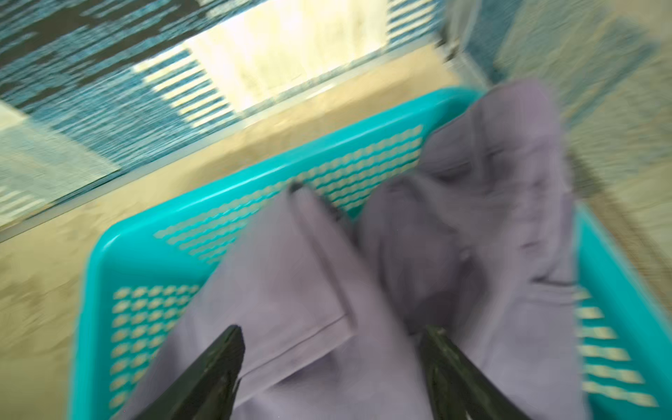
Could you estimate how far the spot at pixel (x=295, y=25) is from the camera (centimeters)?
30.0 centimeters

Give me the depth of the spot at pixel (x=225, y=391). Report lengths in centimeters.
8.2 centimeters

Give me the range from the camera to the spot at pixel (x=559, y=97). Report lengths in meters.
0.263 meters

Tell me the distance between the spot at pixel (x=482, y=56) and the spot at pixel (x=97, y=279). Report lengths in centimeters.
50.6 centimeters

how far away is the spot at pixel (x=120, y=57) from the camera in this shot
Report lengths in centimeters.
26.9 centimeters

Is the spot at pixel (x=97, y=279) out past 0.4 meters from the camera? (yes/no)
no

